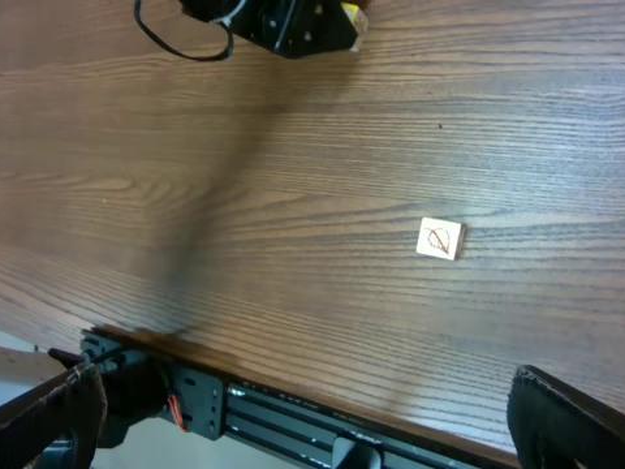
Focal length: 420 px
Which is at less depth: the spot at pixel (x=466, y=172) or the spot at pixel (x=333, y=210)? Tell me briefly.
The spot at pixel (x=466, y=172) is the nearer one.
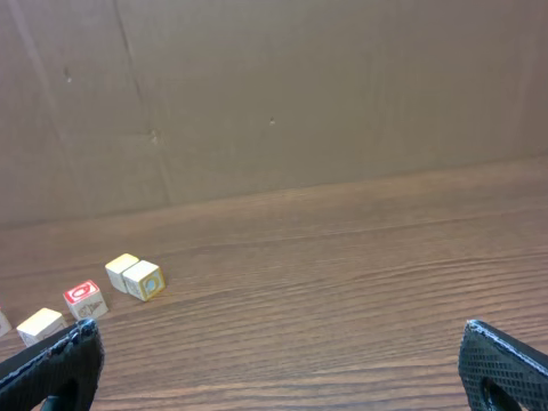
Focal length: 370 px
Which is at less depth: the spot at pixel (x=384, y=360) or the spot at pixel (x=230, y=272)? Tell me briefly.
The spot at pixel (x=384, y=360) is the nearer one.
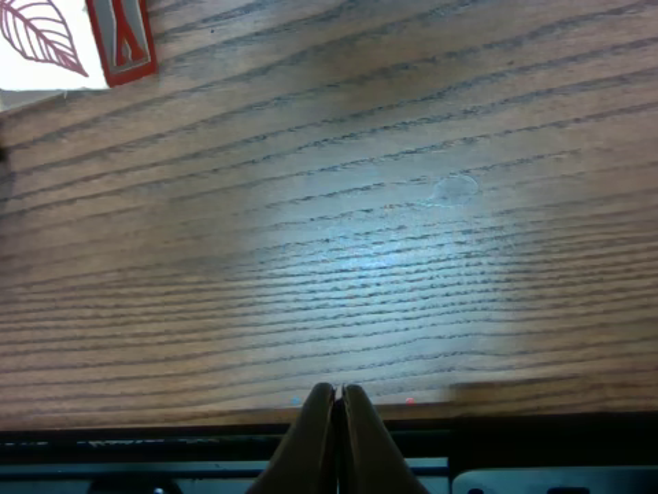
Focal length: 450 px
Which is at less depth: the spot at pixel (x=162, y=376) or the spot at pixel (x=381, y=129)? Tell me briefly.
The spot at pixel (x=381, y=129) is the nearer one.
